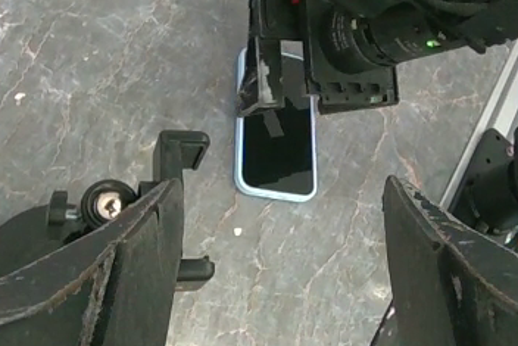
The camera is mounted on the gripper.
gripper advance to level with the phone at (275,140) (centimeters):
23.9
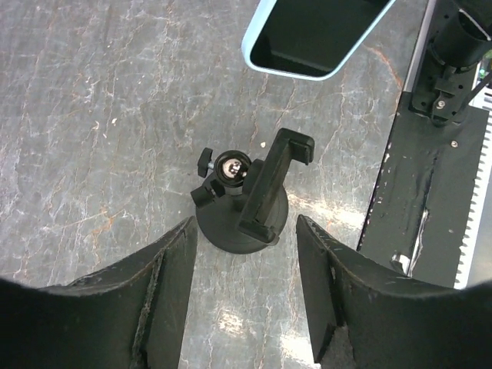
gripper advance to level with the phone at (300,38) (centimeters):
10.4
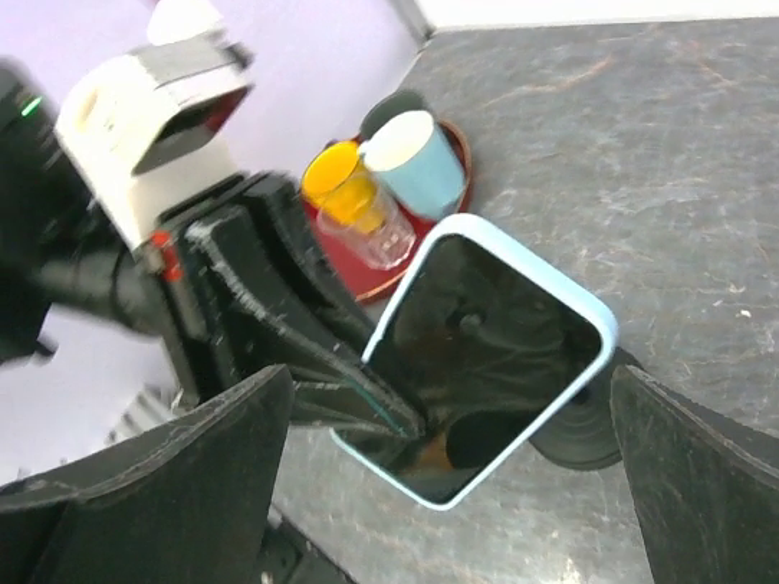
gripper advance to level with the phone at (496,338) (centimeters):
4.1
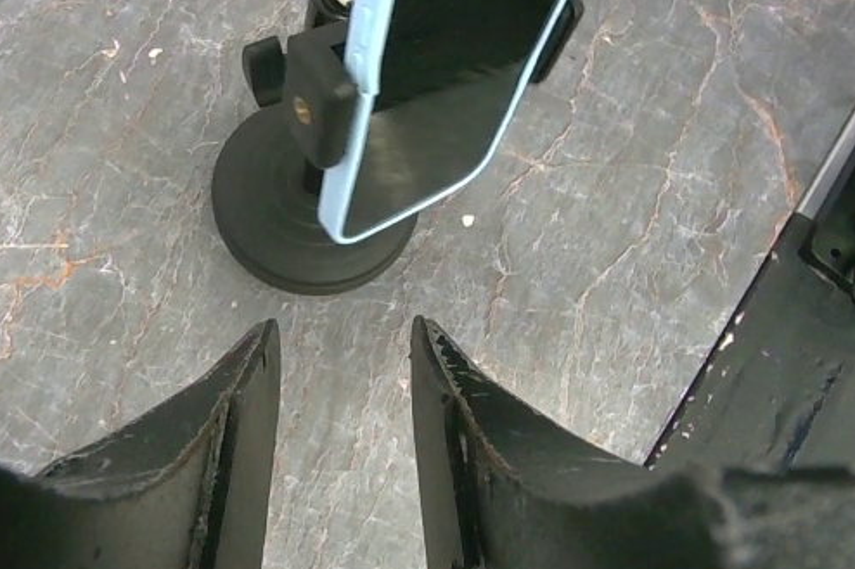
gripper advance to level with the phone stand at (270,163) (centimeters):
18.4
